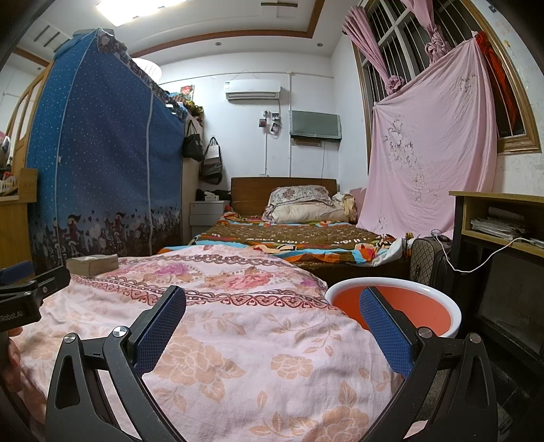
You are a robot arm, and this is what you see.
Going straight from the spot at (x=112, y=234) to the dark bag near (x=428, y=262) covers 1.55 metres.
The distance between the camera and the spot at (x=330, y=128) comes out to 2.63 metres.
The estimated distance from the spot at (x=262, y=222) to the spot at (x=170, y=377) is 2.21 metres.
